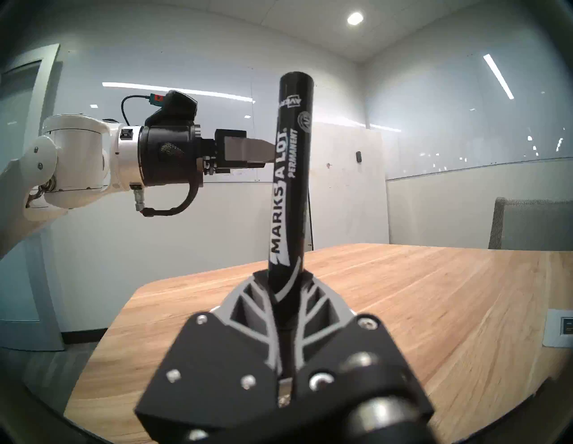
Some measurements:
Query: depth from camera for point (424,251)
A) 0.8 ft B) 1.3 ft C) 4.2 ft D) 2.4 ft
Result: D) 2.4 ft
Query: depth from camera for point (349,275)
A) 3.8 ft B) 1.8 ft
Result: B) 1.8 ft
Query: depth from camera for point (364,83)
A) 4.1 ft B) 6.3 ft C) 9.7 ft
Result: C) 9.7 ft
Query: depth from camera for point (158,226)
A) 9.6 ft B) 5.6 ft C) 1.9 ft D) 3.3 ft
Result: B) 5.6 ft
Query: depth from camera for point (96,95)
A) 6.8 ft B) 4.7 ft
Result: B) 4.7 ft
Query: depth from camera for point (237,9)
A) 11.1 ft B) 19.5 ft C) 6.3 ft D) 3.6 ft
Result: C) 6.3 ft
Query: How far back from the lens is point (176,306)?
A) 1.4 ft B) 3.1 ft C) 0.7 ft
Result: A) 1.4 ft
